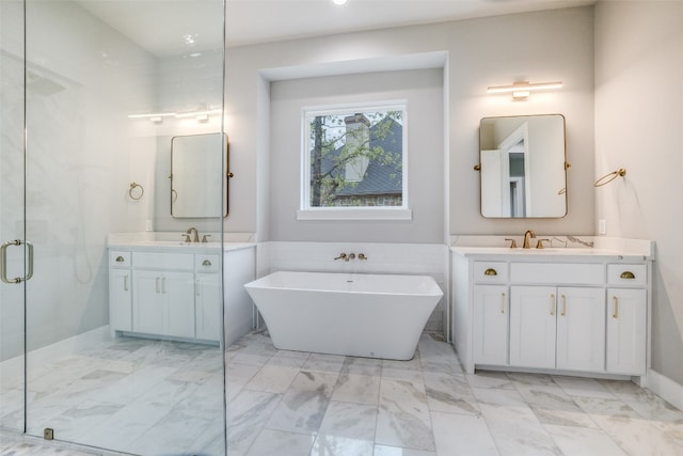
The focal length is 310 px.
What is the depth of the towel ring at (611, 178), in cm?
244.7
